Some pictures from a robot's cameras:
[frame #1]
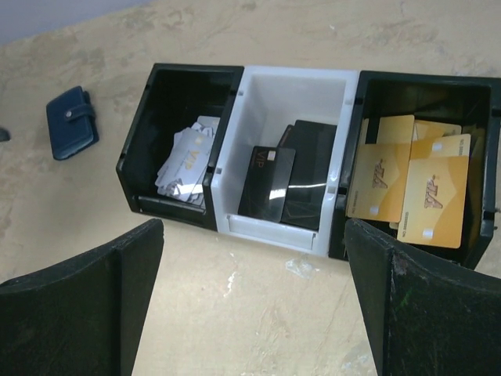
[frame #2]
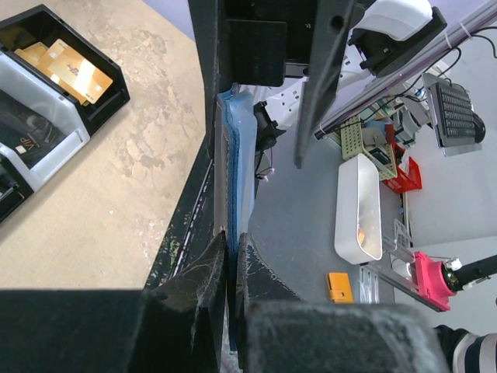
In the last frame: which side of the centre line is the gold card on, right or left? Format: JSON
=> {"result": "left"}
